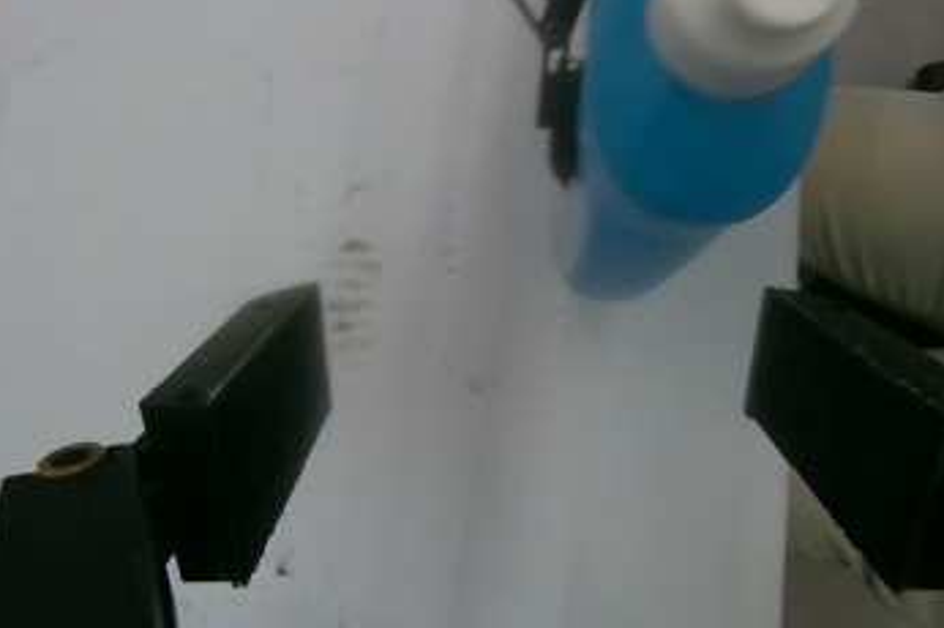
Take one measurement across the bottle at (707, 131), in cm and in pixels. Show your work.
Physical span: about 5.0 cm
Edges: (579, 112), (810, 148)
Span in the image = sqrt((810 - 579)^2 + (148 - 112)^2) = 234 px
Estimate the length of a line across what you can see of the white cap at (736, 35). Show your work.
Physical span: about 3.1 cm
Edges: (650, 35), (838, 35)
Span in the image = 838 - 650 = 188 px
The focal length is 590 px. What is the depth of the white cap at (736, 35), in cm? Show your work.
Depth = focal length * physical span / span in the image = 590 * 3.1 / 188 = 9.7 cm
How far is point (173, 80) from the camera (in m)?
0.362
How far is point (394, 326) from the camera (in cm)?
32.7
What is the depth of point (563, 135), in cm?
18.6
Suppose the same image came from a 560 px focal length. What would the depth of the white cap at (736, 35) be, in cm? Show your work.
Depth = focal length * physical span / span in the image = 560 * 3.1 / 188 = 9.2 cm
